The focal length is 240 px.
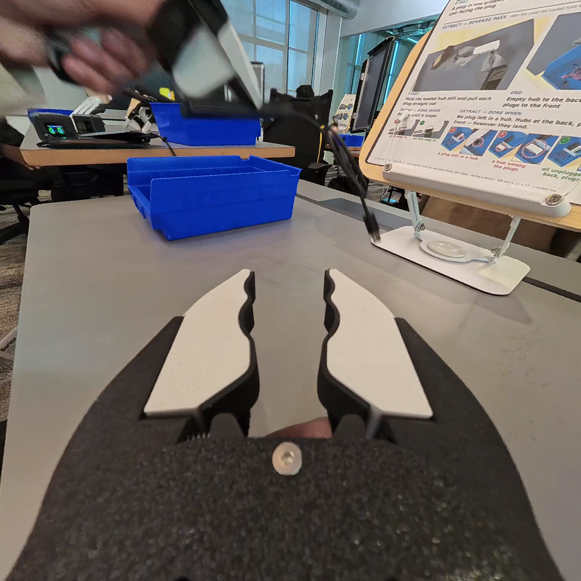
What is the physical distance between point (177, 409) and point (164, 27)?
0.25 m

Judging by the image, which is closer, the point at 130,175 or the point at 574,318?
the point at 574,318

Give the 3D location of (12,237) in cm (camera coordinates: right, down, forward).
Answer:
(-226.7, -42.8, 198.8)

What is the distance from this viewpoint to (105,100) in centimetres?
90.0

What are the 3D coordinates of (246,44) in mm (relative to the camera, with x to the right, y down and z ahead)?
(-830, -4615, 4564)

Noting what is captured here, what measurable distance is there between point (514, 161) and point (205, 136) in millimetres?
780

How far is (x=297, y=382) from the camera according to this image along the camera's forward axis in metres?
0.21

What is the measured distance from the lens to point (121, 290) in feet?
0.98

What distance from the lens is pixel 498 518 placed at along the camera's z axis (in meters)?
0.04

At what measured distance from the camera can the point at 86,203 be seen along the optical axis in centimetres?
55.1

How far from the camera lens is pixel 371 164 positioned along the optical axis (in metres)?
0.40

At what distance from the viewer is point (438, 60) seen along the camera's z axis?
349mm

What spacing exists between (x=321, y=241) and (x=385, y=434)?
1.373 feet

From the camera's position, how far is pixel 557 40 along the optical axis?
0.892ft

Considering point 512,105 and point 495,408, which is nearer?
point 495,408

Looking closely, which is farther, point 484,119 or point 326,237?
point 326,237

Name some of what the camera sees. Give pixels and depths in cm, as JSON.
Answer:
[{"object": "smooth grey table", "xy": [94, 267], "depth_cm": 33.8}]

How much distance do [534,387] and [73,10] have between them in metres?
0.45
